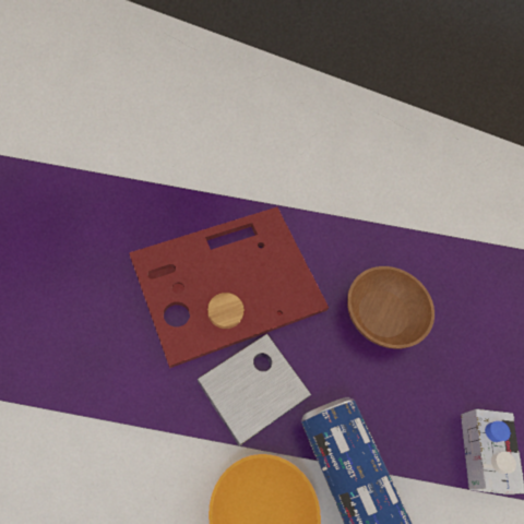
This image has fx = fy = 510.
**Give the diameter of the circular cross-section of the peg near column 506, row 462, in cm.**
1.8 centimeters

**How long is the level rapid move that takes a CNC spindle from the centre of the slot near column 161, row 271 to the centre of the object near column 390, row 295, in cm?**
24.1 centimeters

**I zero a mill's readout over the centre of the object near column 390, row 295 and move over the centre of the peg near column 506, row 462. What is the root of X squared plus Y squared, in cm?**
17.0 centimeters

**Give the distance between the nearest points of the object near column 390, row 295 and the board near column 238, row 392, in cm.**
7.9 centimeters

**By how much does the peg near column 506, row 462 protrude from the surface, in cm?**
0.9 centimeters

